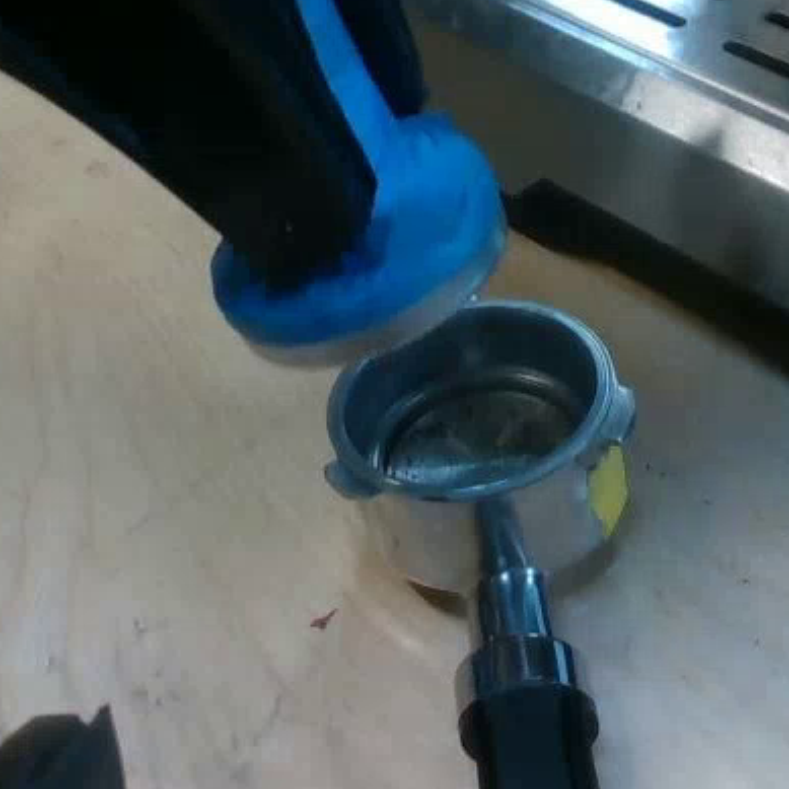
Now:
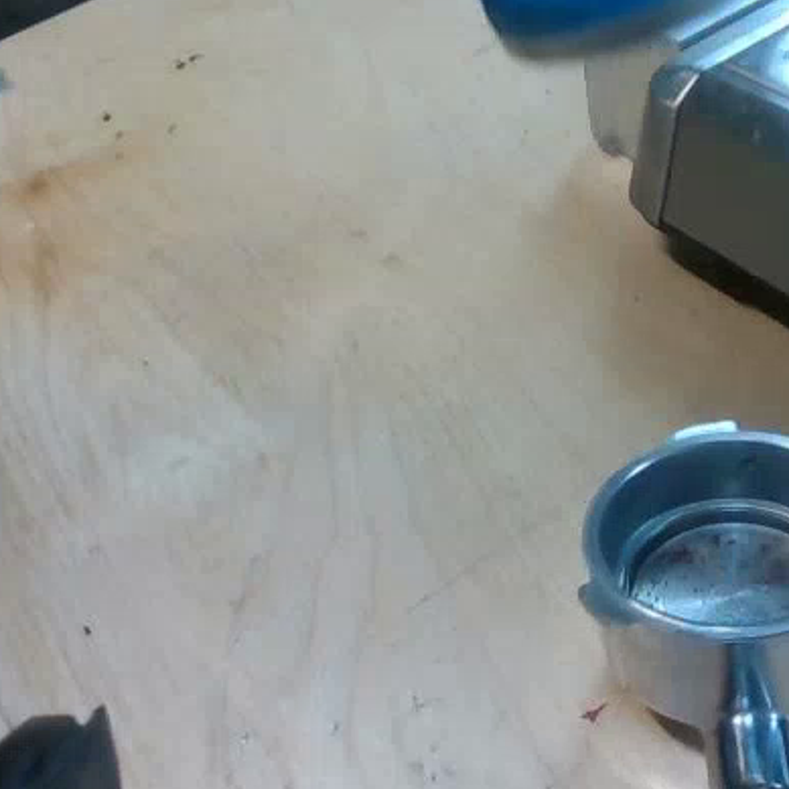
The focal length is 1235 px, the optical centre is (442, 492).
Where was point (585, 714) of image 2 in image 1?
[314, 623]
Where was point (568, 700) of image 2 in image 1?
[297, 609]
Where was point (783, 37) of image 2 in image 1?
out of view
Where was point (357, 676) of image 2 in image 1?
[74, 607]
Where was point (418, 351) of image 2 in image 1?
[129, 264]
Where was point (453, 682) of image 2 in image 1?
[177, 603]
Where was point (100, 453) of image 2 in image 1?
out of view
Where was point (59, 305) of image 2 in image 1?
out of view
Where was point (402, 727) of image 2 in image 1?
[124, 654]
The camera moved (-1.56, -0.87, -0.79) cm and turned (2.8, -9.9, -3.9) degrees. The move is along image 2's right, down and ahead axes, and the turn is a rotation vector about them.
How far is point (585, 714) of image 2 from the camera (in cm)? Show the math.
Same point in image 1: (314, 623)
Lens distortion: small
Corrected for the turn = (314, 623) rotated by (-2.8, 9.9, 3.9) degrees = (517, 682)
Shift in x = 517 − 585 = -68 px
Pixels from centre = 517 − 442 = 75 px
Depth = (focal length × move right − pixels from centre × move ahead) / shift = (1235 × (-1.56) − 75 × (-0.79)) / (-68) = (-1926.6 − (-59.25)) / (-68) = -1867.35 / (-68) = 27.5 cm
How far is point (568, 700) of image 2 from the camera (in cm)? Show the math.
Same point in image 1: (297, 609)
Lens distortion: small
Corrected for the turn = (297, 609) rotated by (-2.8, 9.9, 3.9) degrees = (501, 667)
Shift in x = 501 − 568 = -67 px
Pixels from centre = 501 − 442 = 59 px
Depth = (focal length × move right − pixels from centre × move ahead) / shift = (1235 × (-1.56) − 59 × (-0.79)) / (-67) = (-1926.6 − (-46.61)) / (-67) = -1879.99 / (-67) = 28.1 cm
